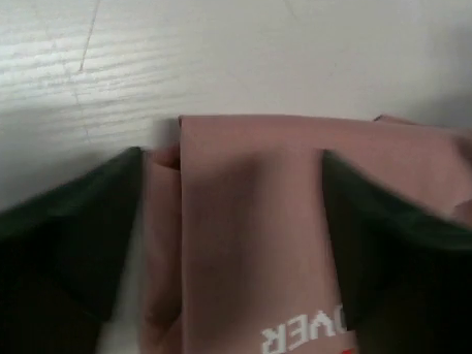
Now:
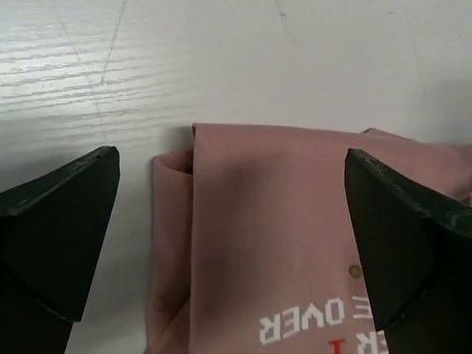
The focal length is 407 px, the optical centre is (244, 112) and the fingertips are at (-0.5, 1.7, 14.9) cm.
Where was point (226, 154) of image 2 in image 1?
[216, 148]
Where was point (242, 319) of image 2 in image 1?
[241, 331]
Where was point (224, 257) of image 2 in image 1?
[218, 263]
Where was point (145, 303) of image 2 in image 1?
[136, 313]
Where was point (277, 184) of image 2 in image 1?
[279, 179]
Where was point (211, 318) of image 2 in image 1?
[205, 331]
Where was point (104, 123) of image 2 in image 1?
[86, 116]
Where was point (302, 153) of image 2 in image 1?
[303, 144]
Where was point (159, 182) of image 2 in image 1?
[148, 179]
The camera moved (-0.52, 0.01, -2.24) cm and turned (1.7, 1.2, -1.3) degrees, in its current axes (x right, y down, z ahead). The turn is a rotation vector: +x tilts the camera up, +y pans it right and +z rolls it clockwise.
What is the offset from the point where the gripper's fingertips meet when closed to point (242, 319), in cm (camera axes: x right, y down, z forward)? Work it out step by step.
Same point in image 1: (241, 331)
Lens distortion: small
With the camera's turn undone = (241, 331) rotated by (-1.7, -1.2, 1.3) degrees = (227, 347)
Disparity in y = 347 - 319 = 28 px
Pixels from centre = 347 - 112 = 235 px
Depth = (focal length · move down - pixels from centre · move ahead) / disparity = (407 · 0.01 - 235 · (-2.24)) / 28 = (4.07 - (-526.4)) / 28 = 530.47 / 28 = 18.9 cm
Right of the camera = (x - centre x) · depth / focal length = (242 - 244) · 18.9 / 407 = -0.1 cm
Down from the camera = (y - centre y) · depth / focal length = (319 - 112) · 18.9 / 407 = 9.6 cm
From the fingertips = (right, down, depth) - fingertips = (-0.1, 9.6, 18.9) - (-0.5, 1.7, 14.9) = (0.4, 7.9, 4.0) cm
Between the fingers? no
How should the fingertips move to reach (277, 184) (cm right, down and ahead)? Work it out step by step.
Same point in image 1: (279, 179)
Lens distortion: small
With the camera's turn undone = (279, 179) rotated by (-1.7, -1.2, 1.3) degrees = (269, 192)
Disparity in x = 269 - 277 = -8 px, too small to triangulate
Depth by eye ≈ 20.8 cm
Right of the camera = (x - centre x) · depth / focal length = (277 - 244) · 20.8 / 407 = 1.7 cm
Down from the camera = (y - centre y) · depth / focal length = (184 - 112) · 20.8 / 407 = 3.7 cm
From the fingertips = (right, down, depth) - fingertips = (1.7, 3.7, 20.8) - (-0.5, 1.7, 14.9) = (2.2, 2.0, 5.9) cm
Between the fingers? no
